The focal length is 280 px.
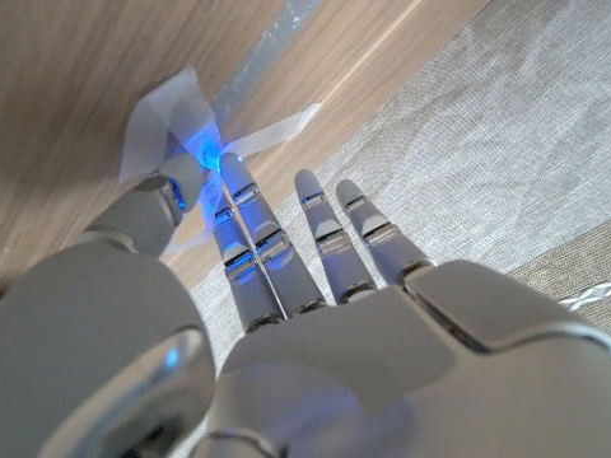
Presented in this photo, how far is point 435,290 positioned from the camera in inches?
2.99

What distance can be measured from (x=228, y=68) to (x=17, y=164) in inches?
3.05

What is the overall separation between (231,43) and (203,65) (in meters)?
0.013

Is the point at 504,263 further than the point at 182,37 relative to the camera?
Yes

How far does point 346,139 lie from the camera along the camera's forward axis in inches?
14.36

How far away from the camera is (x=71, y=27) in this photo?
62mm

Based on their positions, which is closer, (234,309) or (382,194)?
(382,194)

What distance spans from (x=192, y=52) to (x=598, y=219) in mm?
377

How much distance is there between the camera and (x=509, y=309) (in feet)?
0.214

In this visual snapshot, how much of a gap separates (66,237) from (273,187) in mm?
202

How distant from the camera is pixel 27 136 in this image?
0.073 m

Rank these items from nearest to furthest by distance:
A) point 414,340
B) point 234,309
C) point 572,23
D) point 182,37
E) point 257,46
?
point 414,340, point 182,37, point 257,46, point 572,23, point 234,309

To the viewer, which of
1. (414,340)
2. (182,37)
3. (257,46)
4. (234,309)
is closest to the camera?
(414,340)

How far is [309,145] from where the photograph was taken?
10.79 inches

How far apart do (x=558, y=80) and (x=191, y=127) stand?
1.129 ft

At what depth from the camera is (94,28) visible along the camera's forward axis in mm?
66

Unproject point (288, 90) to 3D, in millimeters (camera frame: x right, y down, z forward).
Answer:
(-11, -71, 160)

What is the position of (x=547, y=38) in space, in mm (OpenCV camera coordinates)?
(223, -163, 296)

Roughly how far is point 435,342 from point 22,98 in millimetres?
111

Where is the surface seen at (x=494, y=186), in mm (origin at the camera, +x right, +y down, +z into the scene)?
(195, -41, 322)

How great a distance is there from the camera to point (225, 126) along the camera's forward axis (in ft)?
0.464

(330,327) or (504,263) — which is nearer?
(330,327)

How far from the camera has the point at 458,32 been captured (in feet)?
1.047
